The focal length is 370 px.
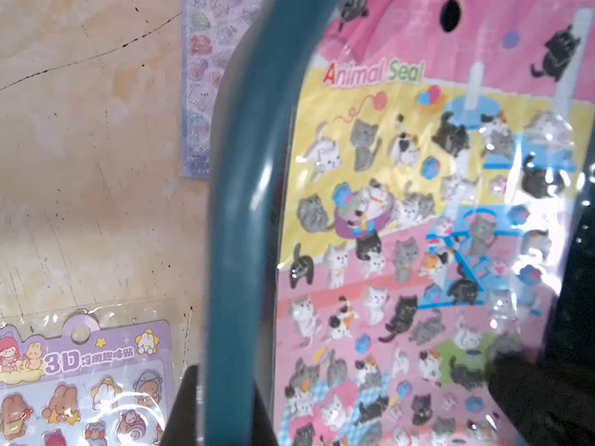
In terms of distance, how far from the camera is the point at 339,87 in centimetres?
9.1

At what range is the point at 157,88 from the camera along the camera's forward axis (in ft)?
0.659

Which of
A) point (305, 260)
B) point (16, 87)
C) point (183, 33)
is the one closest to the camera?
point (305, 260)

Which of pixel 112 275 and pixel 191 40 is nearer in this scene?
pixel 112 275

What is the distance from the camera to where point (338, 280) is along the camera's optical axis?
0.375ft

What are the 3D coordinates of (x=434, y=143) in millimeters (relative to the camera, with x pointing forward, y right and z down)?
(113, 37, -22)

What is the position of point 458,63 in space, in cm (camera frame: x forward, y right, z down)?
(10.6, 4.1, -4.0)

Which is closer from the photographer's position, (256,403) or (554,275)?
(256,403)

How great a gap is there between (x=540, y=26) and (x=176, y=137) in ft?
0.538

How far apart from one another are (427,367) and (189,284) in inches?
4.73

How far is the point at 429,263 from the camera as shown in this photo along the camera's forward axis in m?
0.130

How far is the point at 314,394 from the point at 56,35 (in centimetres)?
21.1

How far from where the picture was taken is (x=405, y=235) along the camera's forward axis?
121 mm

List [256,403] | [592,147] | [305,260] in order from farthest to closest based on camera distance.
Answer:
1. [592,147]
2. [305,260]
3. [256,403]

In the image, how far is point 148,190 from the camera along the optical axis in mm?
196

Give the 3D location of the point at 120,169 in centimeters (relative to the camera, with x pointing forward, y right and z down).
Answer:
(18.9, -10.0, -2.8)

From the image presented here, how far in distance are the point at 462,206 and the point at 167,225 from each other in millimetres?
143

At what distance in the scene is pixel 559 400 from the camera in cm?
14.1

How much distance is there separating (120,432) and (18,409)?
0.052m

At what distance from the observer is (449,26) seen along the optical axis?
10.0 cm

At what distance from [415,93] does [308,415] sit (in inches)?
3.75

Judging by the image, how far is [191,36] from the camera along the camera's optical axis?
0.695ft

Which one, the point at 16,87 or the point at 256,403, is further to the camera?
the point at 16,87
